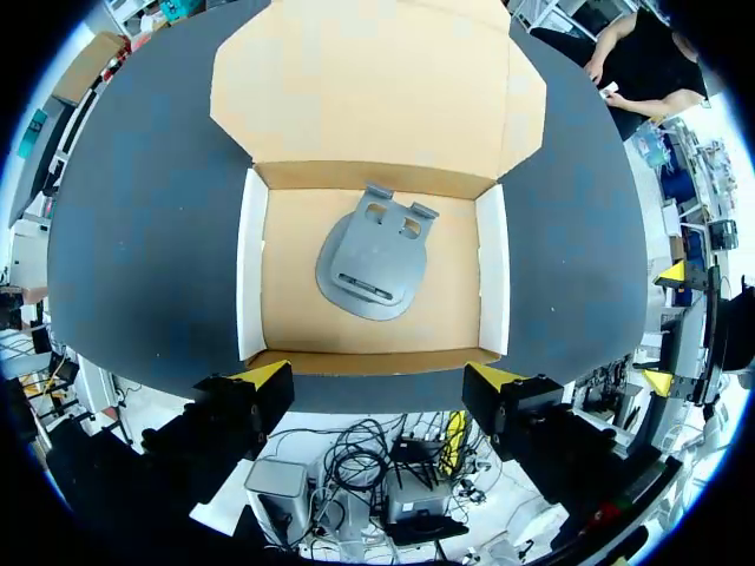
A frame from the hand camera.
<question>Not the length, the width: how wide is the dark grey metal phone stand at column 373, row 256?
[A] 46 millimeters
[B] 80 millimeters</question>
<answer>B</answer>
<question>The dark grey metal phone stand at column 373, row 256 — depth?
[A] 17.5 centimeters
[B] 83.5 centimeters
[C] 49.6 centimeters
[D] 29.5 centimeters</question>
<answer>A</answer>
